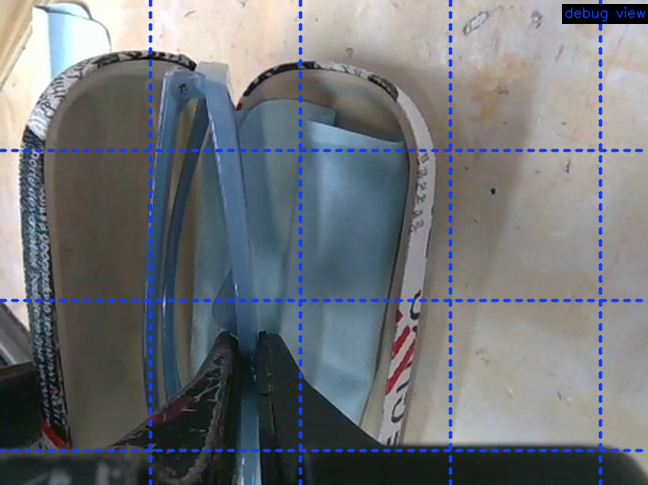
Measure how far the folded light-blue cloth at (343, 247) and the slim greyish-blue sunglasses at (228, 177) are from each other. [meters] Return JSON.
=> {"estimate_m": 0.033}
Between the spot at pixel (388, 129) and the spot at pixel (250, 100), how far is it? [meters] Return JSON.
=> {"estimate_m": 0.038}
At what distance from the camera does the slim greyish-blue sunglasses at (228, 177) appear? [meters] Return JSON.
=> {"estimate_m": 0.128}
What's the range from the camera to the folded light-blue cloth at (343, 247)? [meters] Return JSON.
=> {"estimate_m": 0.140}
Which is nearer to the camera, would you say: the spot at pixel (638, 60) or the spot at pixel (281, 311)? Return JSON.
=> {"estimate": "spot at pixel (638, 60)"}
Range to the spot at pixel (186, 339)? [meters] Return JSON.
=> {"estimate_m": 0.159}
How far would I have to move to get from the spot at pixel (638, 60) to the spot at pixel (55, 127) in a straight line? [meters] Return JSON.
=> {"estimate_m": 0.112}
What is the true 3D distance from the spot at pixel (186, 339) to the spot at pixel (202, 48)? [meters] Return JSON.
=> {"estimate_m": 0.098}
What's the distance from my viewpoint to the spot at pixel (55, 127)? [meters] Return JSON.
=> {"estimate_m": 0.111}
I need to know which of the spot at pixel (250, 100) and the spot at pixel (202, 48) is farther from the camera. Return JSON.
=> {"estimate": "spot at pixel (202, 48)"}
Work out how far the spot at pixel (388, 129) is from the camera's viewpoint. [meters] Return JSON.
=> {"estimate_m": 0.130}
